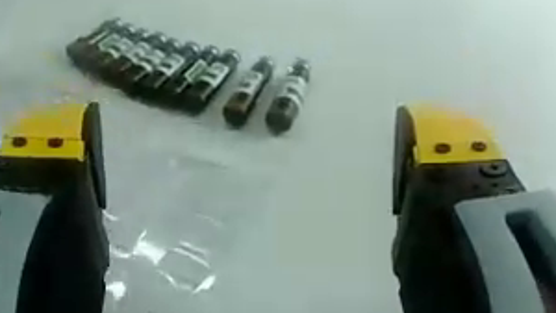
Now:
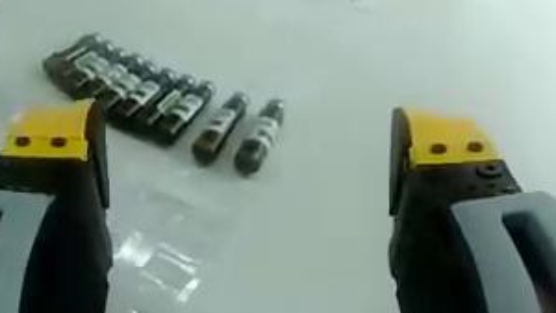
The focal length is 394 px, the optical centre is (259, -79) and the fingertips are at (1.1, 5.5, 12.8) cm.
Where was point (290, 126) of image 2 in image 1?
[317, 86]
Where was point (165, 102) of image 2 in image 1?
[192, 71]
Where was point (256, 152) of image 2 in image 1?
[287, 109]
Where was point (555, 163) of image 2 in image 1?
out of view
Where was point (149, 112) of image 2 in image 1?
[176, 81]
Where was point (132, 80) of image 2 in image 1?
[157, 55]
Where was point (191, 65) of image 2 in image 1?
[214, 38]
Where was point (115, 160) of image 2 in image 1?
[141, 132]
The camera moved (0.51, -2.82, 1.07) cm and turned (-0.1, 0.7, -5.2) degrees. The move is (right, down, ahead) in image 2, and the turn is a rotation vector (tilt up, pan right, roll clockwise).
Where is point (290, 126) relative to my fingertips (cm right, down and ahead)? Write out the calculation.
Match in image 1: (317, 86)
Lens distortion: too large to triangulate
Estimated depth ~ 26.9 cm
Right of the camera ~ 2.3 cm
Down from the camera ~ 15.5 cm
Offset = (right, down, depth) - fingertips = (2.3, 15.5, 26.9) - (1.1, 5.5, 12.8) = (1.2, 10.0, 14.1) cm
Would the fingertips close on that exact spot? no
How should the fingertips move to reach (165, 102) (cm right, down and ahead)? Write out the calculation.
Match in image 1: (192, 71)
Lens distortion: too large to triangulate
Estimated depth ~ 26.3 cm
Right of the camera ~ -7.0 cm
Down from the camera ~ 13.4 cm
Offset = (right, down, depth) - fingertips = (-7.0, 13.4, 26.3) - (1.1, 5.5, 12.8) = (-8.1, 7.9, 13.5) cm
Would the fingertips close on that exact spot? no
